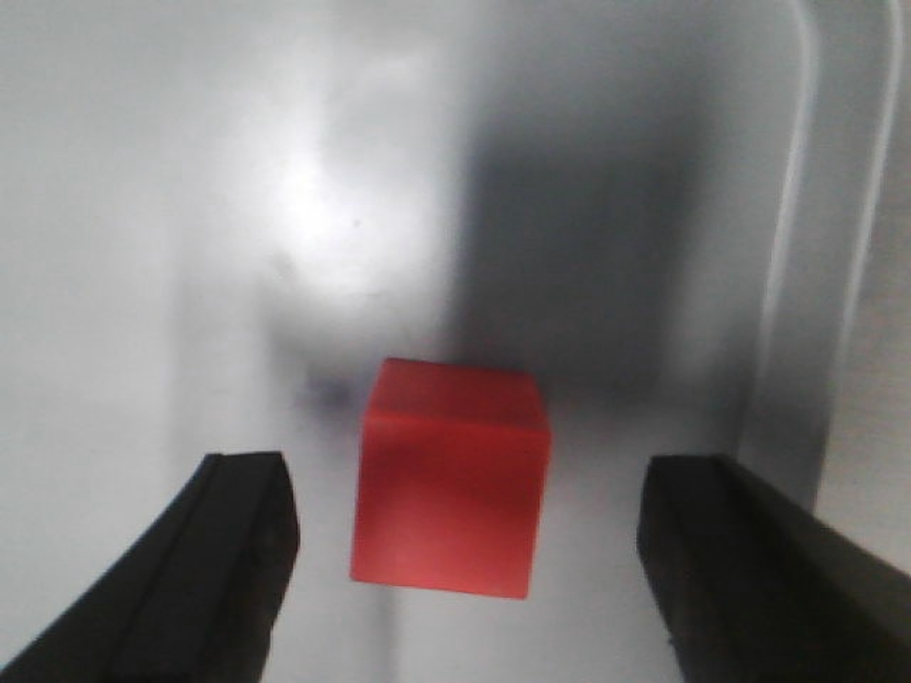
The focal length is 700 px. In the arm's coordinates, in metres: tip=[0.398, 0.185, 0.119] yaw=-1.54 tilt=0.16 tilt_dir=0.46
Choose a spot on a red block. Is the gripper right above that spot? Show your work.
Red block: pixel (457, 437)
Spot straight below the gripper: (460, 458)
Gap right in the image ~ -0.001 m
Gap up in the image ~ 0.004 m
Image right, in the arm's axes = (cos(yaw), sin(yaw)) = (cos(-1.54), sin(-1.54)) = (0.031, -1.000)
Image up, in the arm's axes = (-sin(yaw), cos(yaw)) = (1.000, 0.031)
Move = gap right * image right + gap up * image up = -0.001 * (0.031, -1.000) + 0.004 * (1.000, 0.031) = (0.004, 0.001) m
Goal = tip + move = (0.398, 0.185) + (0.004, 0.001) = (0.402, 0.186) m
Length of the move = sqrt(0.004**2 + 0.001**2) = 0.004 m
Lined up (within 0.02 m)? 0.004 < 0.02, so yes
